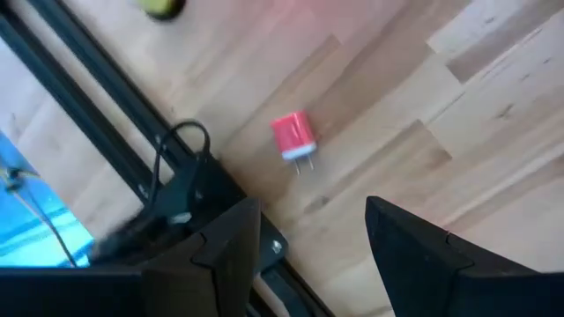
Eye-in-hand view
Moving straight along its axis, the tool tip reaches the level of the red plug at [293, 136] after 13.2 centimeters.
In the left-right direction, the red plug at [293, 136] is displaced from the claw by 0.2 centimeters to the left.
